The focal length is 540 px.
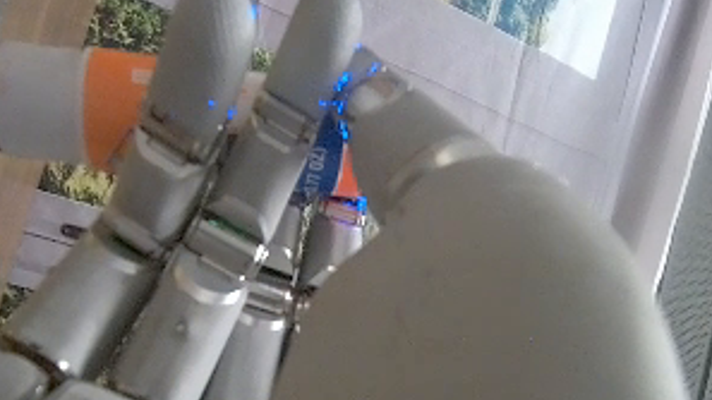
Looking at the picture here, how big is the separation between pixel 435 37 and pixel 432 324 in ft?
2.440

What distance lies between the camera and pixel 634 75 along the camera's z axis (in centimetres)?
87.4

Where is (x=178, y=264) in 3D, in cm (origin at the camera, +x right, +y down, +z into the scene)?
(-3.3, 1.1, 9.7)

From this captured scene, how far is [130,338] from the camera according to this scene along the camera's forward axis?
0.091m

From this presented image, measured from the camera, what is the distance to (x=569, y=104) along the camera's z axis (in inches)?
32.81

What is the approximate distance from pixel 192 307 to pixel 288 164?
0.103ft

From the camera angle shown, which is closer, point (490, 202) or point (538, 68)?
point (490, 202)

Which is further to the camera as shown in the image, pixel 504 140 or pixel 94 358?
pixel 504 140

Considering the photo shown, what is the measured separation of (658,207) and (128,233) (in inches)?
35.96

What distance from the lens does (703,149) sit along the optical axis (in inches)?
63.44

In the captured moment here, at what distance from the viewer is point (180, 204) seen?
0.321 feet

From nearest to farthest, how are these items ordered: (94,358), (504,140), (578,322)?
(578,322) → (94,358) → (504,140)

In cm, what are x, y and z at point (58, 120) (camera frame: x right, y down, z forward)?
(-6.7, -1.6, 12.3)

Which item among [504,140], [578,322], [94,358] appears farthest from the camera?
[504,140]

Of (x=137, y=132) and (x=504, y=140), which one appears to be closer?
(x=137, y=132)

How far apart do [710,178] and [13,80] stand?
5.869 ft

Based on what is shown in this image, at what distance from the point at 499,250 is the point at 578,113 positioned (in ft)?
2.769

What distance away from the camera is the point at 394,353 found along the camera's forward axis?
60 millimetres

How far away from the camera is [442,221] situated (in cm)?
6.8

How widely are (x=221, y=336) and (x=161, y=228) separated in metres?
0.021

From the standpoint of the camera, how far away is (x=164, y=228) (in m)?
0.098

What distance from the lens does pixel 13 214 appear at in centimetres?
50.8

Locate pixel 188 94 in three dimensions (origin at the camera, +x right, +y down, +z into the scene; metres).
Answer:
(-0.028, -0.016, 0.093)
